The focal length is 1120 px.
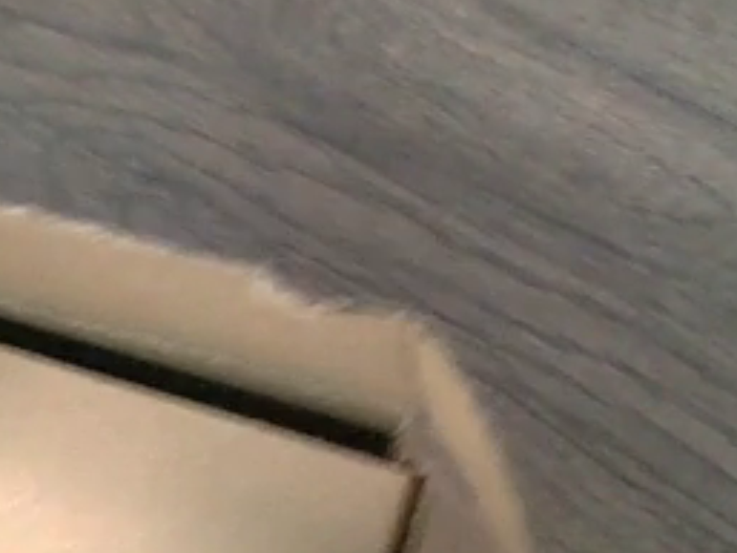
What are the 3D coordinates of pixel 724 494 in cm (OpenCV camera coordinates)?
(8.1, 5.0, 26.4)

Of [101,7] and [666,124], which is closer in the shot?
[666,124]

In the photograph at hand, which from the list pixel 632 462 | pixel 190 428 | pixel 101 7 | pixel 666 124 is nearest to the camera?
pixel 190 428

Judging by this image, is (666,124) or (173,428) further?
(666,124)

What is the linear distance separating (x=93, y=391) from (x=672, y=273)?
18.8cm

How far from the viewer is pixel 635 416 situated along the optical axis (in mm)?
278

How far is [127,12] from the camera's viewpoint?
0.391 metres

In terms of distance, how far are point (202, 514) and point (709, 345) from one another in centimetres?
17.8

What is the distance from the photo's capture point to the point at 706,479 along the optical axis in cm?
26.6

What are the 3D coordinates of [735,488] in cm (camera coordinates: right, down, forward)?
(8.3, 4.9, 26.4)

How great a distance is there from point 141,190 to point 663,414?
0.559ft

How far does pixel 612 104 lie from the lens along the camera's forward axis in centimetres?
32.6

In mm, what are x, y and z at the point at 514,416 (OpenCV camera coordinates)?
(36, 35, 284)

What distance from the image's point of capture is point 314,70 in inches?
14.09

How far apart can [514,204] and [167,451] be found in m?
0.191

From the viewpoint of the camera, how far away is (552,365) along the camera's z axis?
0.948 ft

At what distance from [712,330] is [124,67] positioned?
0.686 feet

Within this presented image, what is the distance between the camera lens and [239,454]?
13.8cm

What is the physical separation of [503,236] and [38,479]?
0.618 feet

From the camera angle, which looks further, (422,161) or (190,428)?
(422,161)

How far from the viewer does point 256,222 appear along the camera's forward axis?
0.333 metres

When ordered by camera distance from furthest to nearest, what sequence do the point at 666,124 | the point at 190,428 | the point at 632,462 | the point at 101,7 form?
the point at 101,7 > the point at 666,124 > the point at 632,462 > the point at 190,428

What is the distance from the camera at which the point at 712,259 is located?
0.294m
